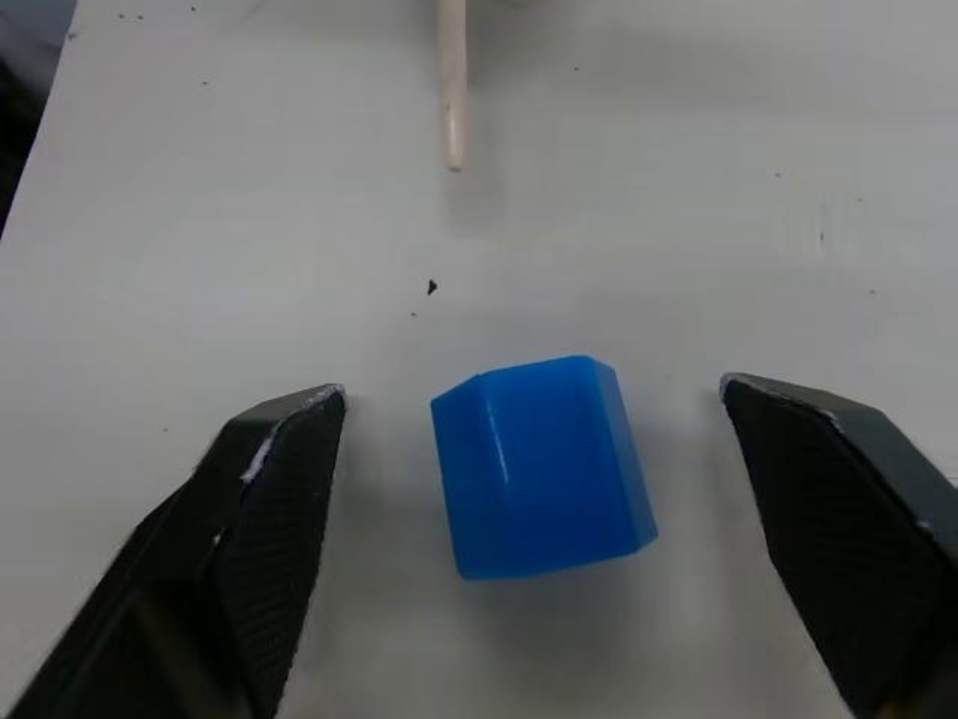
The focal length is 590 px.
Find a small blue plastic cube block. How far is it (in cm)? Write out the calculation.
Location: (544, 486)
Edge pixels: (518, 367), (561, 568)
Size in pixels = √((561 − 518)² + (568 − 367)²) = 206 px
Actual size ≈ 2.8 cm
Depth = focal length × actual size ÷ size in pixels = 590 × 2.8 ÷ 206 = 8.0 cm
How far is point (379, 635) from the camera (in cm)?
9.0
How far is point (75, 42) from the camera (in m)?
0.13
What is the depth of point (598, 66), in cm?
12.8
